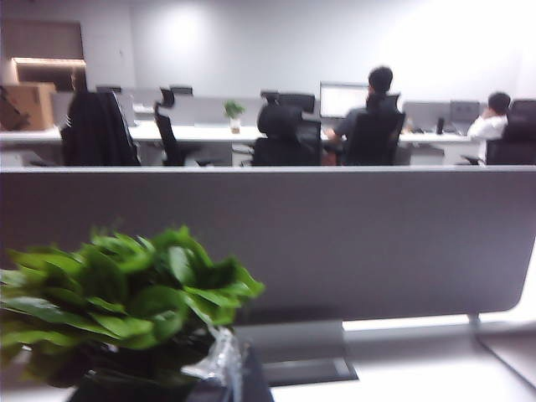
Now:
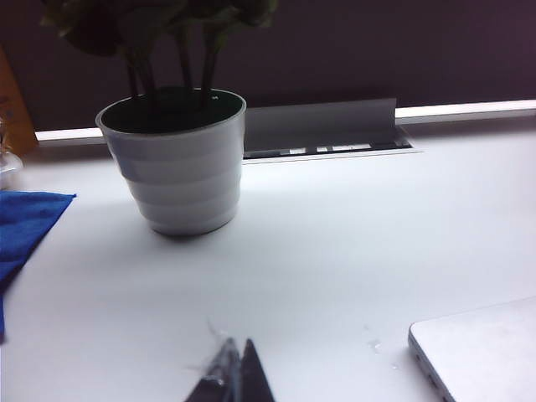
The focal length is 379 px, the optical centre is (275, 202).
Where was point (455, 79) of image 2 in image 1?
[393, 299]
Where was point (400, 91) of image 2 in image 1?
[346, 309]
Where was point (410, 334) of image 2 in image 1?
out of view
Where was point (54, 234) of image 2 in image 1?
out of view
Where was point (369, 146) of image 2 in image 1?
[320, 374]
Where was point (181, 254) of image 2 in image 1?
out of view
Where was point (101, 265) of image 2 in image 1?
out of view
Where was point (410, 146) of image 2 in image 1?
[357, 375]
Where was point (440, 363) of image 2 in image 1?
out of view
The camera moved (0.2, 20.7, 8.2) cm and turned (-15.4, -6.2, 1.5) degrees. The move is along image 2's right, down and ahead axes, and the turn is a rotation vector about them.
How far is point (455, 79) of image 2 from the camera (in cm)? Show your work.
Same point in image 1: (393, 299)
Lens distortion: small
Corrected for the turn = (393, 299) rotated by (15.4, 6.2, -1.5) degrees = (437, 193)
Shift in y = 193 - 79 = 114 px
Pixels from centre = 193 - 202 = -9 px
Depth = (focal length * move down - pixels from centre * move ahead) / shift = (379 * 20.7 - (-9) * 8.2) / 114 = (7845.3 - (-73.8)) / 114 = 7919.1 / 114 = 69.5 cm
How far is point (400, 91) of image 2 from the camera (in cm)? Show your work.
Same point in image 1: (346, 309)
Lens distortion: small
Corrected for the turn = (346, 309) rotated by (15.4, 6.2, -1.5) degrees = (388, 203)
Shift in y = 203 - 91 = 112 px
Pixels from centre = 203 - 202 = 1 px
Depth = (focal length * move down - pixels from centre * move ahead) / shift = (379 * 20.7 - 1 * 8.2) / 112 = (7845.3 - 8.2) / 112 = 7837.1 / 112 = 70.0 cm
